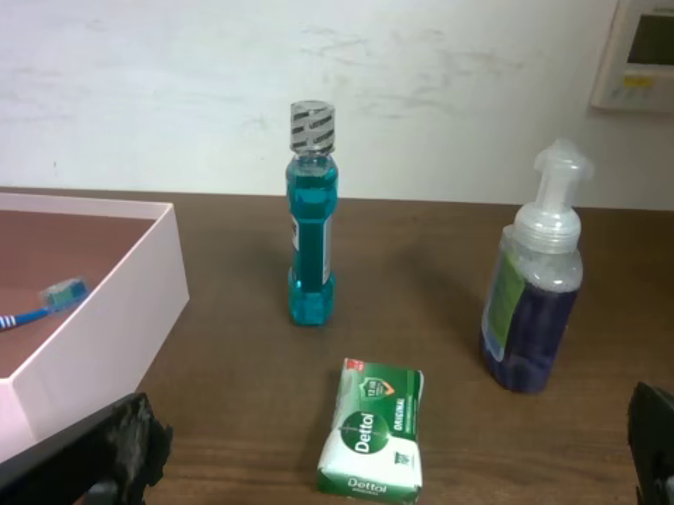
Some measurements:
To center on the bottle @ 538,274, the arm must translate right.
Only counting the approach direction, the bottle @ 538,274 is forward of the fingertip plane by 19 cm.
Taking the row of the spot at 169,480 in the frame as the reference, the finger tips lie above it.
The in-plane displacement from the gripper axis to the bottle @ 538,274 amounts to 11 cm right and 6 cm down.
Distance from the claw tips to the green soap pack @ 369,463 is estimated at 17 cm.
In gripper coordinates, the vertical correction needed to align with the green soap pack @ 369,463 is 13 cm down.
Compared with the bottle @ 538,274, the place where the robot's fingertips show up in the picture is lower.
